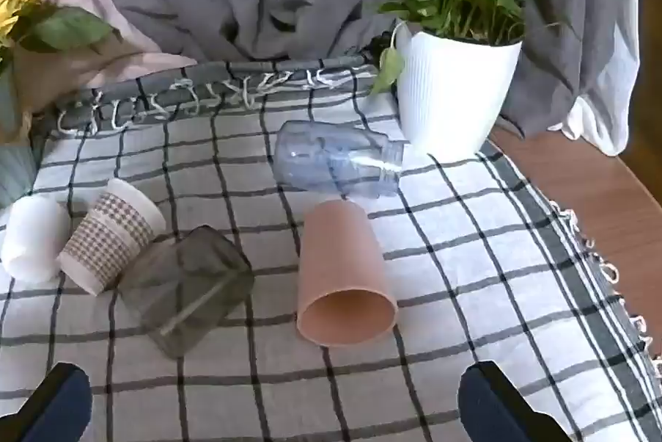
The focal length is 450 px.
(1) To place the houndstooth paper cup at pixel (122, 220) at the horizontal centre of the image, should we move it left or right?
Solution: right
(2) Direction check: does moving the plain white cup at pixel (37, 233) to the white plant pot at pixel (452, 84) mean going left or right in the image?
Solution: right
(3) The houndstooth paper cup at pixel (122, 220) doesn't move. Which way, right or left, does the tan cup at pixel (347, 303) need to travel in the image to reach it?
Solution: left
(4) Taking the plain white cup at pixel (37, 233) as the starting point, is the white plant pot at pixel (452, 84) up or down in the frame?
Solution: up
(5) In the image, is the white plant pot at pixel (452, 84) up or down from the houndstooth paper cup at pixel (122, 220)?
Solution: up
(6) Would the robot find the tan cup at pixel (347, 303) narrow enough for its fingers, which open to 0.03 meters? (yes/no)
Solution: no
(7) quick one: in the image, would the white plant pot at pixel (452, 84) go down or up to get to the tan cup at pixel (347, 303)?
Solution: down
